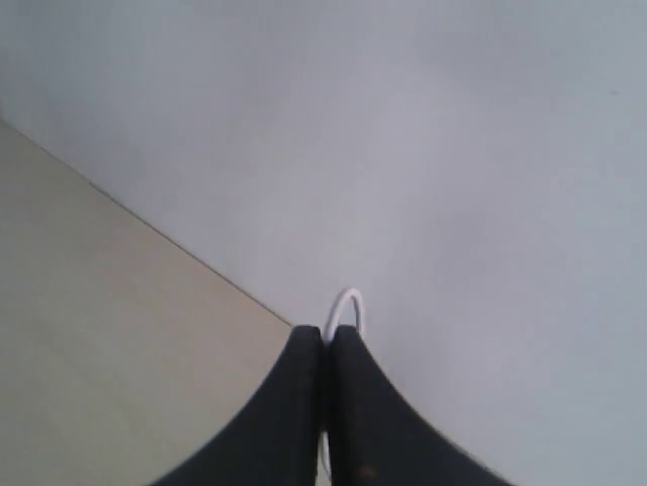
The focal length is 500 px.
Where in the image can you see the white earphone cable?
(353, 294)

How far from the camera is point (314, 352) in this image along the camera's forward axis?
0.331 feet

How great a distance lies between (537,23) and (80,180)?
972 mm

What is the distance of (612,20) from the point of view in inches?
16.65

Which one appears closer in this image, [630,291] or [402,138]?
[630,291]

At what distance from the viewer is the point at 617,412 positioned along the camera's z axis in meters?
0.565

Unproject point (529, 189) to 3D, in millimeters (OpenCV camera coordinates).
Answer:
(216, -36, 523)

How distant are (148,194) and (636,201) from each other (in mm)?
819

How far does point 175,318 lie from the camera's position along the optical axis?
849 mm

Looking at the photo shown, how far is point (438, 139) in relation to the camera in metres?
0.562

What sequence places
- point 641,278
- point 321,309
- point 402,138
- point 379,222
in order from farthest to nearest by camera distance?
point 321,309 > point 379,222 > point 402,138 > point 641,278

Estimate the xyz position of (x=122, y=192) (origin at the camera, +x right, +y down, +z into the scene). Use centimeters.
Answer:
(-41.2, -6.5, 103.9)

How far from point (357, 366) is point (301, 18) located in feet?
1.919

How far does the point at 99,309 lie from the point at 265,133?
412 millimetres

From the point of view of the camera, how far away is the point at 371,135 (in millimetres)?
616

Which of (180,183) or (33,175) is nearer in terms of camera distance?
(180,183)

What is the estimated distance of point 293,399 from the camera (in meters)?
0.083

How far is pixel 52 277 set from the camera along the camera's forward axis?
0.869 meters
